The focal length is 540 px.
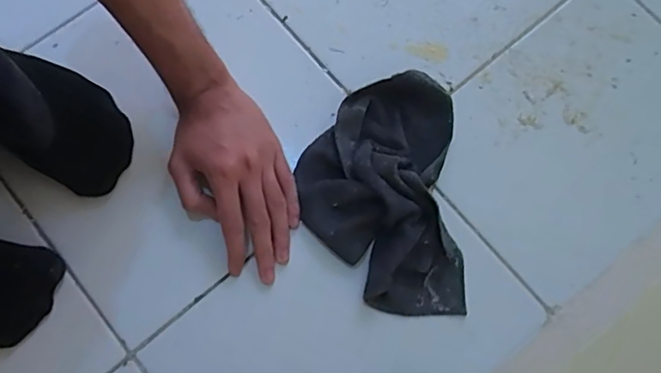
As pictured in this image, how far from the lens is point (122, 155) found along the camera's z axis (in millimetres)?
495

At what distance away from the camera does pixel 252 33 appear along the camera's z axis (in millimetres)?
541

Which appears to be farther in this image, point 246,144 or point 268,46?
point 268,46

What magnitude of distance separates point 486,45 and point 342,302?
0.288m

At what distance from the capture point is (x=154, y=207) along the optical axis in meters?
0.502

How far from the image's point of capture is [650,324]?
18.00 inches

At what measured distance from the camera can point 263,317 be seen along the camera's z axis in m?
0.473

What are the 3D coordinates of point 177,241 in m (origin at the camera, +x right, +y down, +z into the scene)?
(-0.140, 0.050, 0.494)

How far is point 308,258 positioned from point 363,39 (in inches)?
8.80

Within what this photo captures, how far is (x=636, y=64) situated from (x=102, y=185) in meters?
0.526

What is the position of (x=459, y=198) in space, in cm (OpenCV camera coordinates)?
(12.0, 1.2, 50.3)

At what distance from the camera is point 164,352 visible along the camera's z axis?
1.508ft

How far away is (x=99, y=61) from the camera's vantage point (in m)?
0.532

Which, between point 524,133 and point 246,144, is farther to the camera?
point 524,133

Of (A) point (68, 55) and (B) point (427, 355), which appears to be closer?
(B) point (427, 355)

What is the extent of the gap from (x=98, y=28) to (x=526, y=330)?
490 mm

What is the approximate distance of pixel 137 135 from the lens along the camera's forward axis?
50.6 cm

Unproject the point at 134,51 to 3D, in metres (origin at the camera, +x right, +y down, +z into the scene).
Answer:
(-0.193, -0.133, 0.531)

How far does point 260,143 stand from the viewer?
475mm

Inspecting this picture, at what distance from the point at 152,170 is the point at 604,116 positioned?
43.4 centimetres

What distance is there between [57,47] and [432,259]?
411 millimetres
